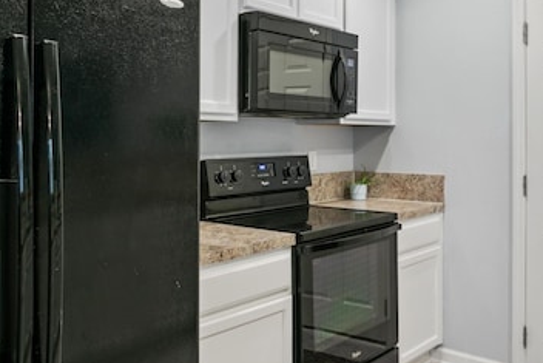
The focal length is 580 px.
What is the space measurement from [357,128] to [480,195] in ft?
2.86

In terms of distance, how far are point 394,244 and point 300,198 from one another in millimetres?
597

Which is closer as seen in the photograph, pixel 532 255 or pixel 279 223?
pixel 279 223

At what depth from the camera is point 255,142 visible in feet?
9.75

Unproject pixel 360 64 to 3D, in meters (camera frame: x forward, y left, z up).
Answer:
(3.16, -0.50, 0.66)

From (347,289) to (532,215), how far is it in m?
1.16

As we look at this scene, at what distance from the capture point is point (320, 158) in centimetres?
340

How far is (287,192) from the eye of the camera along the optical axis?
3.05 m

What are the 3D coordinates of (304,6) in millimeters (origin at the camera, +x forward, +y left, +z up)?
(2760, -162, 852)

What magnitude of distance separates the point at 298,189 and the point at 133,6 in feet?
6.13

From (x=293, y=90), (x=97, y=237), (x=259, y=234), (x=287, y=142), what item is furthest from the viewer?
(x=287, y=142)

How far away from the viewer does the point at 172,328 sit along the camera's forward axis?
1.51 meters

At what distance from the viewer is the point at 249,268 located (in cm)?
203

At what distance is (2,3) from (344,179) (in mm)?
2645

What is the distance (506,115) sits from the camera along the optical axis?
9.95 feet

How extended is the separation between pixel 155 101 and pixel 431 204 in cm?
216

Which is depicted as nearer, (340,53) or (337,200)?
(340,53)

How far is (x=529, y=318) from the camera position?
301cm

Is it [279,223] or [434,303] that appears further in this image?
[434,303]

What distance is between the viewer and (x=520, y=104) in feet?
9.74

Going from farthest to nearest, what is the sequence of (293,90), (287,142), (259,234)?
(287,142) → (293,90) → (259,234)

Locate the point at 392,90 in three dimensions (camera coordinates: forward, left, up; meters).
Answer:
(3.42, -0.73, 0.55)

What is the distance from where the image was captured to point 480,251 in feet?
10.4
